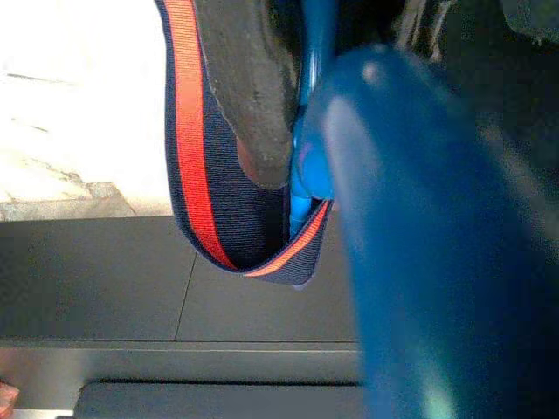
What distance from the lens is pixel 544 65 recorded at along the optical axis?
69mm

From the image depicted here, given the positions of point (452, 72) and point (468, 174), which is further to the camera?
point (452, 72)

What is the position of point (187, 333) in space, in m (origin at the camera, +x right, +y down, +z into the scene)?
(-0.169, 0.217, 0.632)

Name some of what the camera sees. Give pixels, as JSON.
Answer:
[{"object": "blue hanger", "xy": [314, 104]}]

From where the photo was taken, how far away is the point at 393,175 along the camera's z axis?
4.0 cm

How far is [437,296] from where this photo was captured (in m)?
0.03

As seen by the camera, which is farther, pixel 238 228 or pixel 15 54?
pixel 15 54

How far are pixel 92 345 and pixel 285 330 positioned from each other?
0.36 m

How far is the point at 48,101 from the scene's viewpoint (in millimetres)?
857

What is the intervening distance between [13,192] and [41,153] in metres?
0.23

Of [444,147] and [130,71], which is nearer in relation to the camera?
[444,147]

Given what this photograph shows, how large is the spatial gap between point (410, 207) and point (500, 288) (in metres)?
0.01

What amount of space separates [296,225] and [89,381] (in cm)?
86.7

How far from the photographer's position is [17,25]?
74.0 centimetres

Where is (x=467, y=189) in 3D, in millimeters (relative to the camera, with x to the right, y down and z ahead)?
(19, -3, 35)

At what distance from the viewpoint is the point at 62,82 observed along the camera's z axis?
82.1 centimetres

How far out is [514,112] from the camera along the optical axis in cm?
6.9

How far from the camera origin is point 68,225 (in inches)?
32.38
